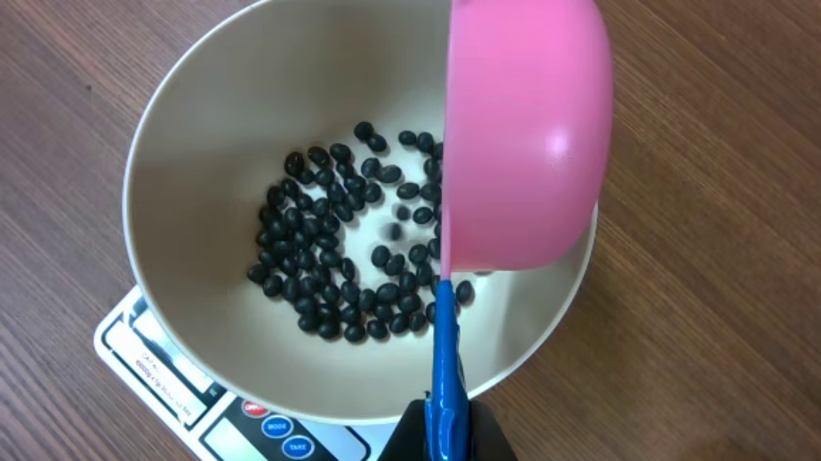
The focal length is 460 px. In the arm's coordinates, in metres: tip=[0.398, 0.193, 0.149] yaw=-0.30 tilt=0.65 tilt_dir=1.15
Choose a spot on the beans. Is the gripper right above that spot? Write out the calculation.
Beans: at (341, 268)
Spot straight below the gripper: (425, 382)
Error right in the image ≈ -0.042 m
Error up in the image ≈ 0.054 m
Image right, in the arm's axes = (cos(yaw), sin(yaw)) = (cos(-0.30), sin(-0.30)) = (0.955, -0.296)
Image up, in the arm's axes = (-sin(yaw), cos(yaw)) = (0.296, 0.955)
Move = error right × image right + error up × image up = -0.042 × (0.955, -0.296) + 0.054 × (0.296, 0.955) = (-0.024, 0.064) m
New position = tip + move = (0.398, 0.193) + (-0.024, 0.064) = (0.374, 0.257) m
Length of the move = √((-0.024)² + 0.064²) = 0.068 m
Lined up (within 0.02 m)? 0.068 ≥ 0.02, so no
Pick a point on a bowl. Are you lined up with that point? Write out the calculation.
Bowl: at (158, 158)
Spot straight below the gripper: (425, 382)
Error right in the image ≈ -0.102 m
Error up in the image ≈ 0.084 m
Image right, in the arm's axes = (cos(yaw), sin(yaw)) = (cos(-0.30), sin(-0.30)) = (0.955, -0.296)
Image up, in the arm's axes = (-sin(yaw), cos(yaw)) = (0.296, 0.955)
Move = error right × image right + error up × image up = -0.102 × (0.955, -0.296) + 0.084 × (0.296, 0.955) = (-0.073, 0.110) m
New position = tip + move = (0.398, 0.193) + (-0.073, 0.110) = (0.325, 0.303) m
Length of the move = √((-0.073)² + 0.110²) = 0.132 m
Lined up (within 0.02 m)? 0.132 ≥ 0.02, so no
